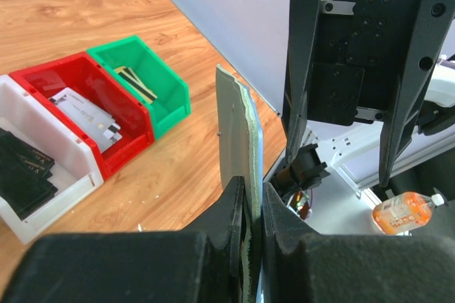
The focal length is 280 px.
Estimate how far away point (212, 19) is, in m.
0.878
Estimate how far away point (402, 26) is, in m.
0.186
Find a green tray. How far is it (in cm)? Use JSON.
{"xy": [128, 53], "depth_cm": 54.6}
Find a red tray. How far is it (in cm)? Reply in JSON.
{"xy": [75, 72], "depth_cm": 45.5}
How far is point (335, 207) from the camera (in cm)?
81.5
